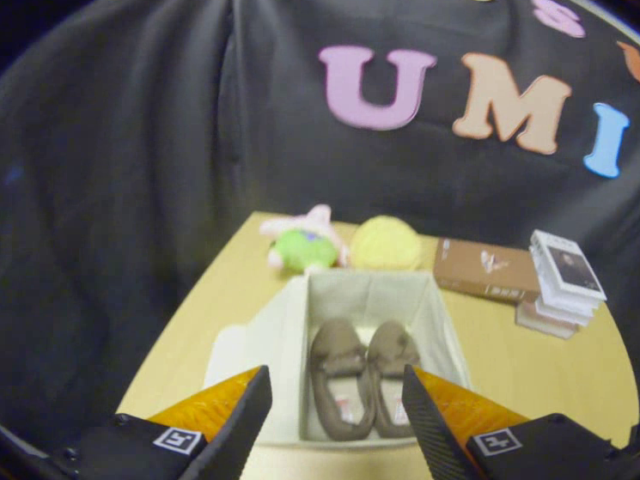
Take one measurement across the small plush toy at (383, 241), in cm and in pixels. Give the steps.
Actual size ≈ 15.2 cm
Edge pixels: (351, 241), (420, 243)
Size in pixels = √((420 − 351)² + (243 − 241)²) = 69 px
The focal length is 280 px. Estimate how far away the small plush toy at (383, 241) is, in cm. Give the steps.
Distance from the camera = focal length × actual size / size in pixels = 280 × 15.2 / 69 = 61.7 cm
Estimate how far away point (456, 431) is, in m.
0.08
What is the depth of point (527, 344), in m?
0.49
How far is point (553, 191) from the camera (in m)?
0.71
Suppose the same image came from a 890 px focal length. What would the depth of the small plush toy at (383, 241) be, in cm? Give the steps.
Distance from the camera = focal length × actual size / size in pixels = 890 × 15.2 / 69 = 196.1 cm
